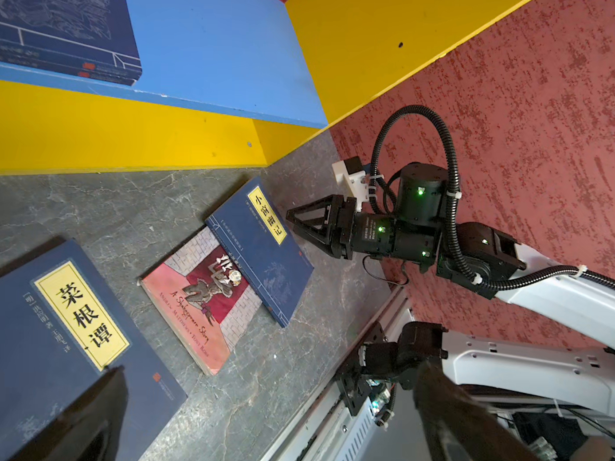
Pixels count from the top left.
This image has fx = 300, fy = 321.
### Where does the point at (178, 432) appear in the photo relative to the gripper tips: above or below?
In the photo, the point at (178, 432) is below the gripper tips.

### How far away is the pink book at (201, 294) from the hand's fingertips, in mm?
About 287 millimeters from the pink book at (201, 294).

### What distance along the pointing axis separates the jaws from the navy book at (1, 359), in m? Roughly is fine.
0.09 meters in the pointing direction.

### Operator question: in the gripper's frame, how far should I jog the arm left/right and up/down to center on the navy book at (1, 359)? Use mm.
The in-plane displacement from the gripper axis to the navy book at (1, 359) amounts to 200 millimeters left and 105 millimeters down.

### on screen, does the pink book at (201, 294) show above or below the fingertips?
In the shot, the pink book at (201, 294) is above the fingertips.

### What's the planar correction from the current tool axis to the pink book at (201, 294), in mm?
Aligning the claw with the pink book at (201, 294) in gripper coordinates takes 81 millimeters left and 162 millimeters down.

